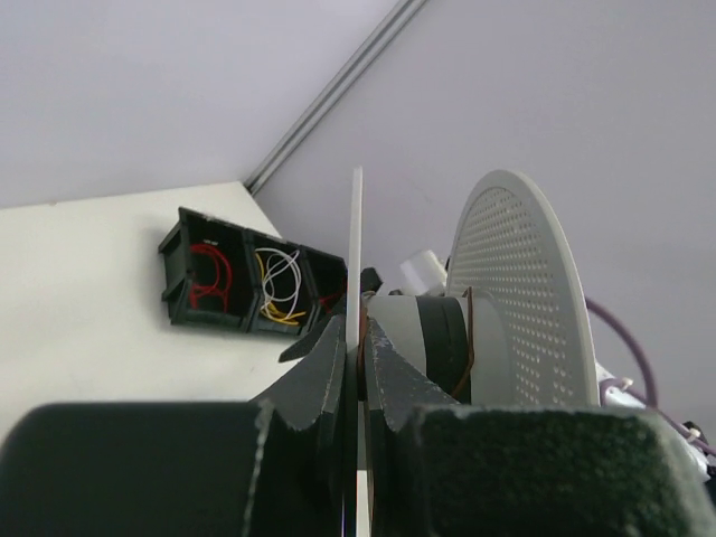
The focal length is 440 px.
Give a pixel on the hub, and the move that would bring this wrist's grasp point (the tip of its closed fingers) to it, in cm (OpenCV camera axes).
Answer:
(448, 341), offset (4.5, 1.6, 6.8)

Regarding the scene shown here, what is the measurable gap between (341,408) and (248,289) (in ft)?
2.03

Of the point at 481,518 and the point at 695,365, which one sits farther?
the point at 695,365

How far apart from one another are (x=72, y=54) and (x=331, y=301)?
22.42 inches

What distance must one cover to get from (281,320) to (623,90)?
644 mm

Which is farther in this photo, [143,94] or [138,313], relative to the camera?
[138,313]

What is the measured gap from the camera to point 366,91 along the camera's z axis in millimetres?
834

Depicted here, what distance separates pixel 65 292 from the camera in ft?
1.80

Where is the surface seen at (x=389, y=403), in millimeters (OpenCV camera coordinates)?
(5, 22, 76)

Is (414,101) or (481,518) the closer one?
(481,518)

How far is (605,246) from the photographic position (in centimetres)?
72.8

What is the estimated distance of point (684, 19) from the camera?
60.8 cm

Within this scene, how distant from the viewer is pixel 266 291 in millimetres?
775

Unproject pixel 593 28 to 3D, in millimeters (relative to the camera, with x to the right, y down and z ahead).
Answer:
(352, -373, 656)

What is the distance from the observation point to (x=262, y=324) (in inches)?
27.87

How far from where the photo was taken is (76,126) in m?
0.52

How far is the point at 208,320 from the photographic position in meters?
0.64

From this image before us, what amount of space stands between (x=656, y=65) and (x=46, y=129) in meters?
0.81
